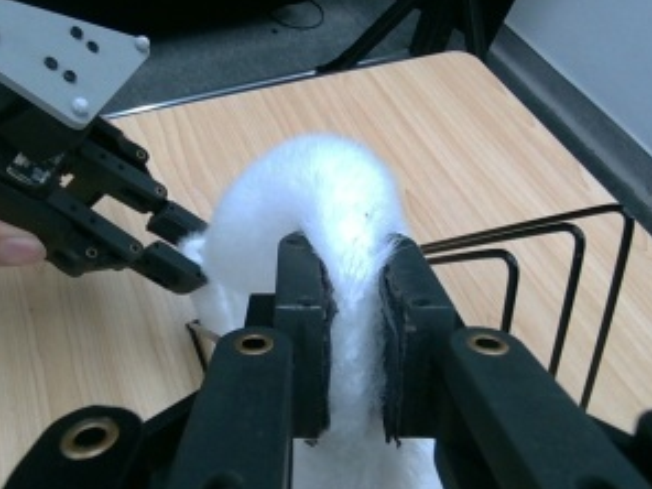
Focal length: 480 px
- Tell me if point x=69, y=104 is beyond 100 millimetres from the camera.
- Yes
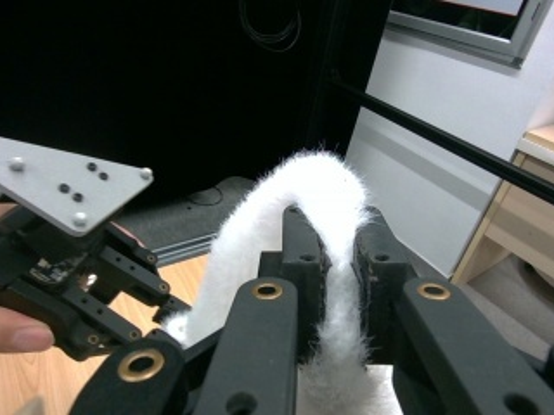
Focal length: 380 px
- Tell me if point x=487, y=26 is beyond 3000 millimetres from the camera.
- No
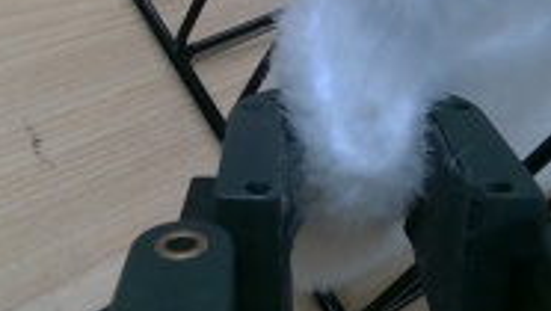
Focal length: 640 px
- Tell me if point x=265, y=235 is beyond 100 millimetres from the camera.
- No
